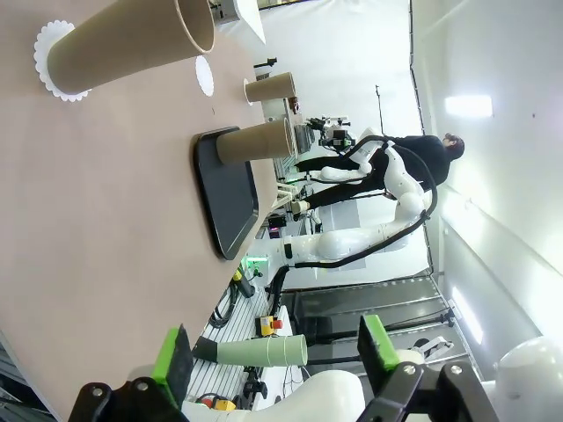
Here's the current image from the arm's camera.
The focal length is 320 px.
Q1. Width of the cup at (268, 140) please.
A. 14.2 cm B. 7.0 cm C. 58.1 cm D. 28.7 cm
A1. B

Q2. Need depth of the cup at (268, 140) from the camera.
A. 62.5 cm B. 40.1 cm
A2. A

